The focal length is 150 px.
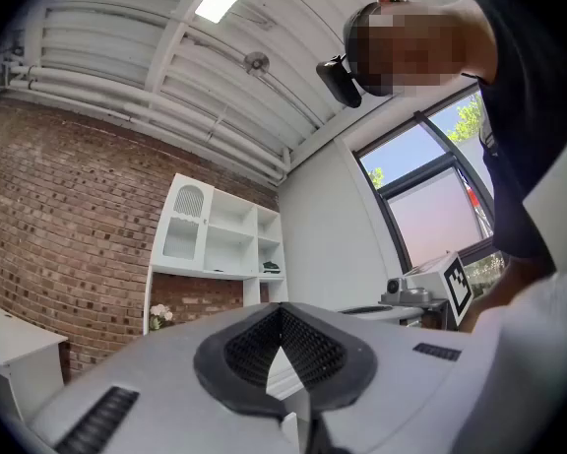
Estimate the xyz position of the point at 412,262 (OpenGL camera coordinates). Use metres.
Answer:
(1.166, -0.320, -1.077)

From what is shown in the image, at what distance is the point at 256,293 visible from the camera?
3.505 ft

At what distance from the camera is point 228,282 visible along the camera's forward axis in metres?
1.23

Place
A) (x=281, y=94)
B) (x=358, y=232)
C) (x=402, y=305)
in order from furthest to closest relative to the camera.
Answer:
(x=281, y=94)
(x=358, y=232)
(x=402, y=305)

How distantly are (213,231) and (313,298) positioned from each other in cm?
107.6

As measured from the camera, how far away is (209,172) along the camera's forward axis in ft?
4.96

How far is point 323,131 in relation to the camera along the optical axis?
65.59 inches

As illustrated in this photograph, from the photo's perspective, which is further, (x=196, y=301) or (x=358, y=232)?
(x=358, y=232)

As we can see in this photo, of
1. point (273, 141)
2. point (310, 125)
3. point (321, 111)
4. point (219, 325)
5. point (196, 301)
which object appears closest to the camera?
point (219, 325)

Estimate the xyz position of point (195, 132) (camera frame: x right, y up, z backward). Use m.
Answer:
(-0.877, 0.948, -1.204)

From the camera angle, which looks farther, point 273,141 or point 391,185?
point 273,141

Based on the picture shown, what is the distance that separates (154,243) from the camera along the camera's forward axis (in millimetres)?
674

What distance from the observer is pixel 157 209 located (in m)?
1.00

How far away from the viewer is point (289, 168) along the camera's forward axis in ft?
5.95

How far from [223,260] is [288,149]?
173.6 centimetres

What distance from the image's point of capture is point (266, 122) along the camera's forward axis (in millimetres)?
1604

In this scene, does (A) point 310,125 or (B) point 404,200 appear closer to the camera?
(B) point 404,200

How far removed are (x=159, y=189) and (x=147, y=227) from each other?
0.37m

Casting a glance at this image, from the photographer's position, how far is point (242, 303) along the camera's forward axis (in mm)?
1228

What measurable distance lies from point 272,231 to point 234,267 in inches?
20.52

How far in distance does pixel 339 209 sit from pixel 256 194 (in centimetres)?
107.1

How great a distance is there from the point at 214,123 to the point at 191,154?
18.90 inches

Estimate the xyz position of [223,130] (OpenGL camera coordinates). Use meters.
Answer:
(-0.586, 0.957, -1.257)
